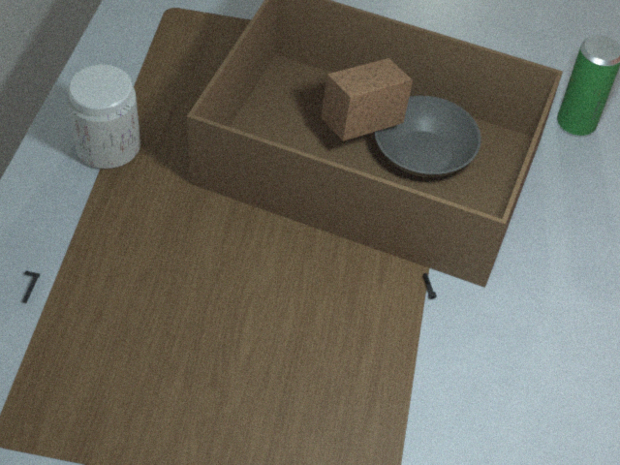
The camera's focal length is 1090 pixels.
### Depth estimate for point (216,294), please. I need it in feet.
It's roughly 4.1 feet from the lens.

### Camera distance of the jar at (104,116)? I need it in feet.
I'd say 4.2 feet.

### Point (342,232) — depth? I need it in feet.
About 4.2 feet.

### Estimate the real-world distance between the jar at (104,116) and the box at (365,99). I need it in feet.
~1.0 feet

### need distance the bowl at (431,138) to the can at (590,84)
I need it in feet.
Approximately 0.7 feet.

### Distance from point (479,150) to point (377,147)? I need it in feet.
Straight line: 0.4 feet.

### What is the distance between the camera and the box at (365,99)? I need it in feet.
The depth is 4.2 feet.

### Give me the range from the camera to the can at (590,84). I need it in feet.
4.4 feet from the camera.

